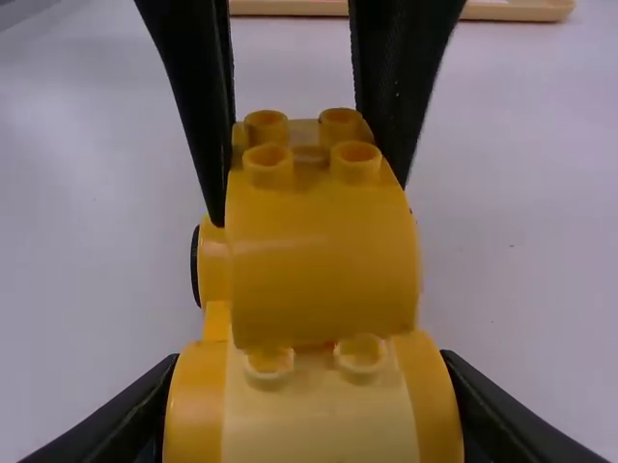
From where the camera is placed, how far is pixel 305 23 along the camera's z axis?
0.34 metres

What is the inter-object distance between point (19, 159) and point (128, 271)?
0.10 metres

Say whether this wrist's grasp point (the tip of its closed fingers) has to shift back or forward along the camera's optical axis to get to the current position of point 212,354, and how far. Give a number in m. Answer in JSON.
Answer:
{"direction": "back", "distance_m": 0.017}

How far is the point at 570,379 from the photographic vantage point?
0.344 feet

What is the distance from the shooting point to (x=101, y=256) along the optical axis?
13.7 centimetres

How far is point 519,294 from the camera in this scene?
12.6 centimetres

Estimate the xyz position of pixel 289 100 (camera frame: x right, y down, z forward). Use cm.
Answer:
(-1.3, -8.2, 22.9)

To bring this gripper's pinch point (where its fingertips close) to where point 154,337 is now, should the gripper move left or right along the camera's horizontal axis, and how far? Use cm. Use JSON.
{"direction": "left", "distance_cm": 4.8}

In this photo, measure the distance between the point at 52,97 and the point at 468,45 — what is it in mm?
304

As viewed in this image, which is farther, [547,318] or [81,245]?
[81,245]

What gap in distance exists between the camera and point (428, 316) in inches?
4.71

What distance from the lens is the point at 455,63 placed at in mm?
276

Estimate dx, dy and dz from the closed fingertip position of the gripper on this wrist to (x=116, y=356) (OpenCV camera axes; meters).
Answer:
(-0.057, 0.000, 0.014)

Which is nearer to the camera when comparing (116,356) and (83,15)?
(116,356)

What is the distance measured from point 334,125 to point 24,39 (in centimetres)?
34.9

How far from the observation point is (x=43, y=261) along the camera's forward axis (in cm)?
13.5

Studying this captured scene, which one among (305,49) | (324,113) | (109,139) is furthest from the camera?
(305,49)

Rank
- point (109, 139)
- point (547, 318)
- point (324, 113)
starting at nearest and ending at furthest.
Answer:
point (324, 113) → point (547, 318) → point (109, 139)

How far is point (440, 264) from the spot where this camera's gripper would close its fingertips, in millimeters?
66

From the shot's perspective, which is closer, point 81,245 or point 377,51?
point 377,51

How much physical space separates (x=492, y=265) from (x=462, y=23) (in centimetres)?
31.0

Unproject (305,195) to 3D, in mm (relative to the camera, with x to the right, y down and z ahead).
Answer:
(-1, -8, 74)

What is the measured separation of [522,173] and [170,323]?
0.17 m

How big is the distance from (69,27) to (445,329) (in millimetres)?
392

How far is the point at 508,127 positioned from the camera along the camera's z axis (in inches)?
8.16

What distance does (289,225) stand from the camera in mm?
70

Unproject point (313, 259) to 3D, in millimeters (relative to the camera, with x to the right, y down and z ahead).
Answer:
(1, 4, 68)
